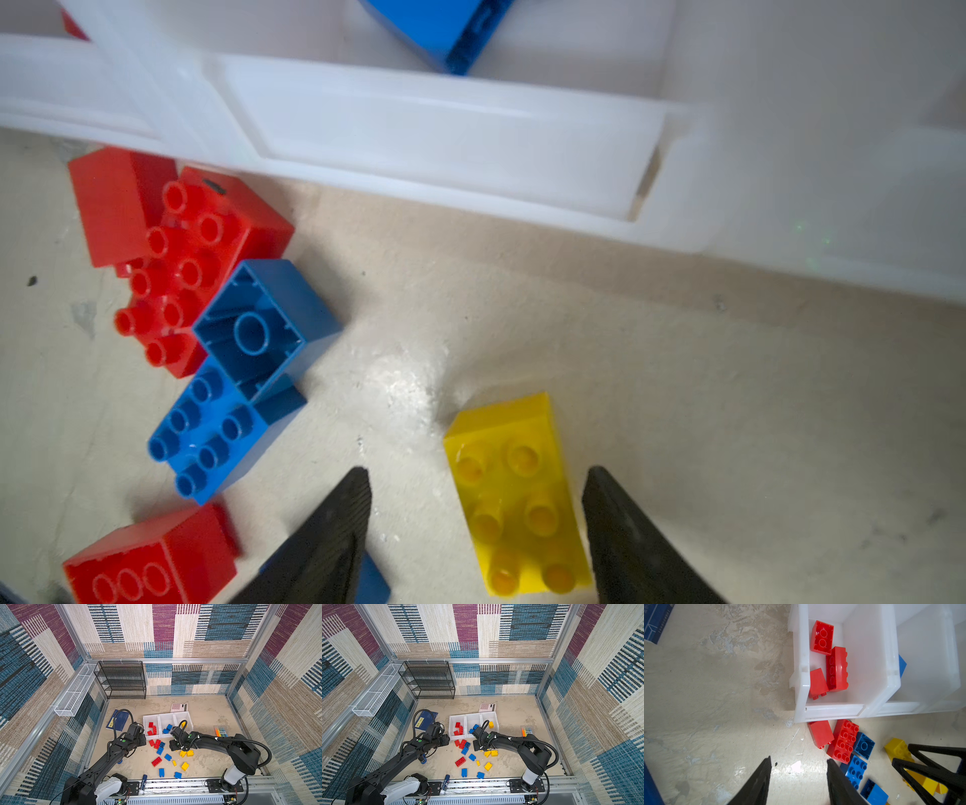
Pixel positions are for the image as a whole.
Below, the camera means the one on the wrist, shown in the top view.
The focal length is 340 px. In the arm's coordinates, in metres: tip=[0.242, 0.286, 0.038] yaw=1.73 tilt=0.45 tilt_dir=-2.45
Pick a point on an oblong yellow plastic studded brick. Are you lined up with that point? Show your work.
Oblong yellow plastic studded brick: pixel (516, 496)
Where the gripper would land: (475, 487)
Offset right in the image: about 0.012 m
Offset up in the image: about -0.002 m
Image right, in the arm's axes = (cos(yaw), sin(yaw)) = (cos(1.73), sin(1.73)) = (-0.159, 0.987)
Image up, in the arm's axes = (-sin(yaw), cos(yaw)) = (-0.987, -0.159)
Move = offset right * image right + offset up * image up = 0.012 * (-0.159, 0.987) + (-0.002) * (-0.987, -0.159) = (0.000, 0.012) m
Target = tip + move = (0.242, 0.286) + (0.000, 0.012) = (0.242, 0.298) m
Length of the move = sqrt(0.000^2 + 0.012^2) = 0.012 m
Lined up (within 0.02 m)? 0.012 < 0.02, so yes
